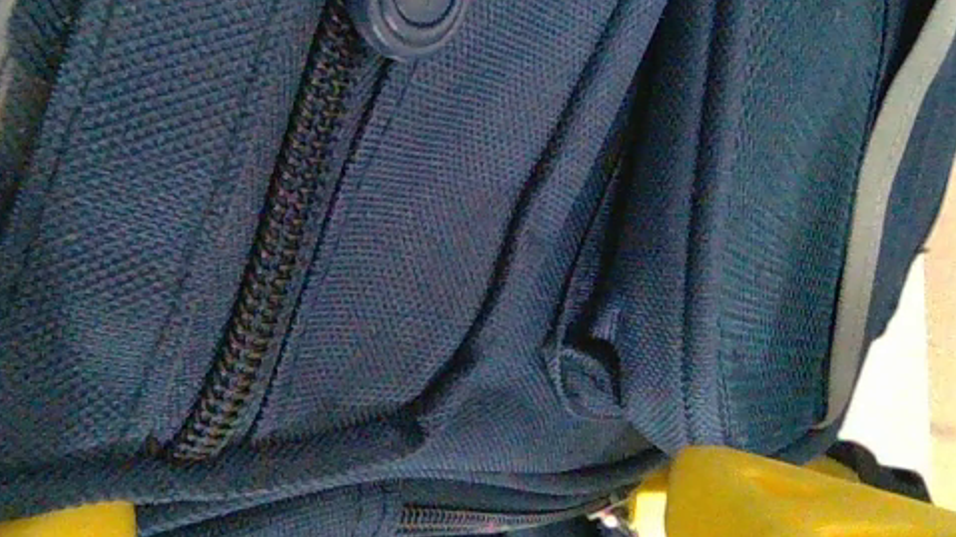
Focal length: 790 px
(1) Must the jaws be moved left so they line up with the closed zipper near column 264, row 270?
Solution: yes
